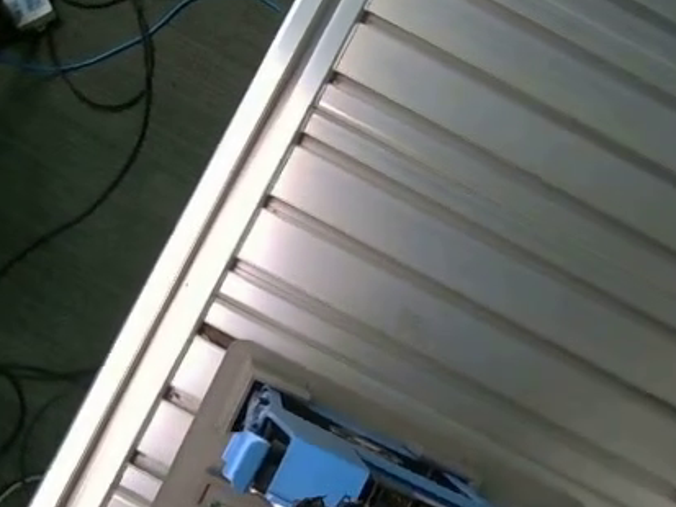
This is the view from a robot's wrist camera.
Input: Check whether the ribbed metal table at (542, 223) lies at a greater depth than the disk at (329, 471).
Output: yep
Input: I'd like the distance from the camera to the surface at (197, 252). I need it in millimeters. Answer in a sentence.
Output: The depth of the surface at (197, 252) is 358mm.
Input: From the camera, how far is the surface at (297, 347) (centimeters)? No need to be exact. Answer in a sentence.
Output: From the viewpoint of this photo, the surface at (297, 347) is 35cm away.
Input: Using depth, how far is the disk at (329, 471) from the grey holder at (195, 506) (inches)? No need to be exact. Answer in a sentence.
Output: The segment joining the disk at (329, 471) and the grey holder at (195, 506) has a length of 6in.
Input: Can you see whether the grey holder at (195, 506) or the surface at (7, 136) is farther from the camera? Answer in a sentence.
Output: Of the grey holder at (195, 506) and the surface at (7, 136), the one sitting further away is the surface at (7, 136).
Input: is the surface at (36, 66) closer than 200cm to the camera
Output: yep
